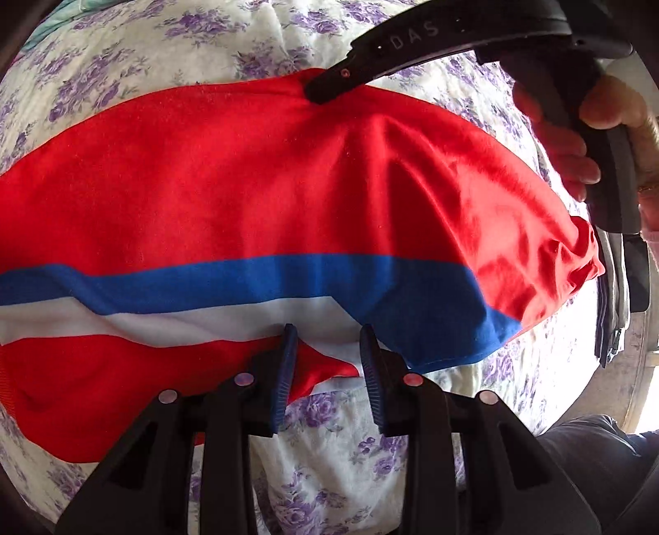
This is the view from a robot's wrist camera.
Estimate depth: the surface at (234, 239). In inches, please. About 4.0 inches from the camera.
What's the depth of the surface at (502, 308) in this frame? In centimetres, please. 14.7 centimetres.
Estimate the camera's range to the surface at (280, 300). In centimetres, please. Close to 11.4 centimetres.
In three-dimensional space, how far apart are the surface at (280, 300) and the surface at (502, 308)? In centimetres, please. Roughly 14.9 centimetres in a straight line.
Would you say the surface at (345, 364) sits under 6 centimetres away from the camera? No
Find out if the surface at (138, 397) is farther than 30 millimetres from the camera Yes
